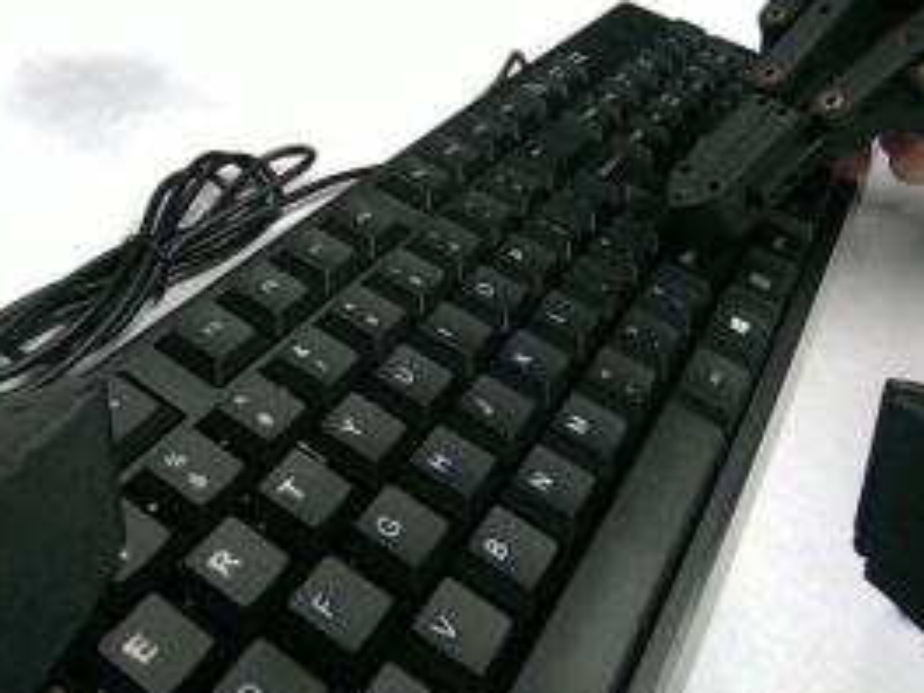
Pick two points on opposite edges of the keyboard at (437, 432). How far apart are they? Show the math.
Physical size ≈ 13.0 cm
Endpoints: (153, 326), (720, 538)
Size in the image = √((720 − 153)² + (538 − 326)²) = 605 px
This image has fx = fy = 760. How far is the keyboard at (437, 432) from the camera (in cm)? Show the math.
Depth = focal length × physical size / size in the image = 760 × 13.0 / 605 = 16.3 cm
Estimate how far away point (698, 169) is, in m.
0.207
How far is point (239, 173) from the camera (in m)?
0.232
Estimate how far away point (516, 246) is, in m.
0.206
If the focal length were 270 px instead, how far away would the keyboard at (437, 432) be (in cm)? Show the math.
Depth = focal length × physical size / size in the image = 270 × 13.0 / 605 = 5.8 cm
